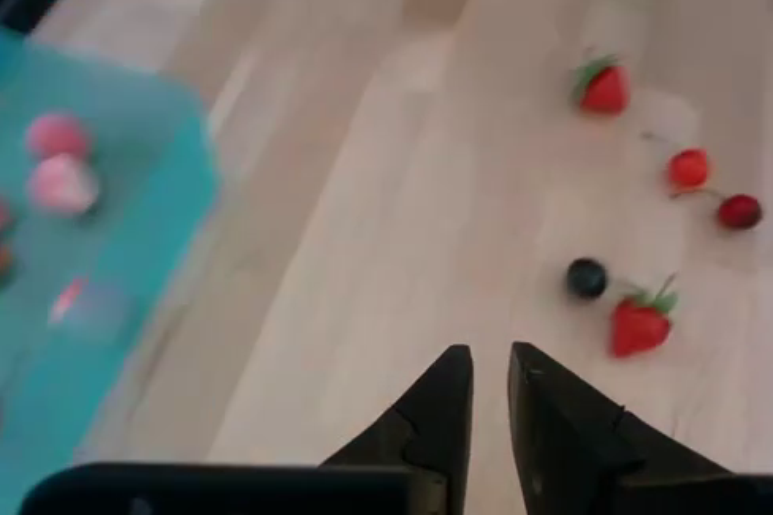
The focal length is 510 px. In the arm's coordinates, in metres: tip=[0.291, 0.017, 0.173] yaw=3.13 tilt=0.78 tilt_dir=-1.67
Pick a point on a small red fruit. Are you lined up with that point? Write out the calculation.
Small red fruit: at (738, 213)
Spot straight below the gripper: (423, 457)
Offset right in the picture ≈ 0.201 m
Offset up in the picture ≈ 0.148 m
Picture right, in the arm's axes = (cos(yaw), sin(yaw)) = (cos(3.13), sin(3.13)) = (-1.000, 0.012)
Picture up, in the arm's axes = (-sin(yaw), cos(yaw)) = (-0.012, -1.000)
Move = offset right * picture right + offset up * picture up = 0.201 * (-1.000, 0.012) + 0.148 * (-0.012, -1.000) = (-0.203, -0.146) m
Goal = tip + move = (0.291, 0.017) + (-0.203, -0.146) = (0.088, -0.129) m
Distance to move = sqrt((-0.203)^2 + (-0.146)^2) = 0.250 m
Lined up (within 0.02 m)? 0.250 >= 0.02, so no
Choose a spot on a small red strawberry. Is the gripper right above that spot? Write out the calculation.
Small red strawberry: at (602, 84)
Spot straight below the gripper: (423, 457)
Offset right in the picture ≈ 0.118 m
Offset up in the picture ≈ 0.238 m
Picture right, in the arm's axes = (cos(yaw), sin(yaw)) = (cos(3.13), sin(3.13)) = (-1.000, 0.012)
Picture up, in the arm's axes = (-sin(yaw), cos(yaw)) = (-0.012, -1.000)
Move = offset right * picture right + offset up * picture up = 0.118 * (-1.000, 0.012) + 0.238 * (-0.012, -1.000) = (-0.121, -0.237) m
Goal = tip + move = (0.291, 0.017) + (-0.121, -0.237) = (0.170, -0.220) m
Distance to move = sqrt((-0.121)^2 + (-0.237)^2) = 0.266 m
Lined up (within 0.02 m)? 0.266 >= 0.02, so no
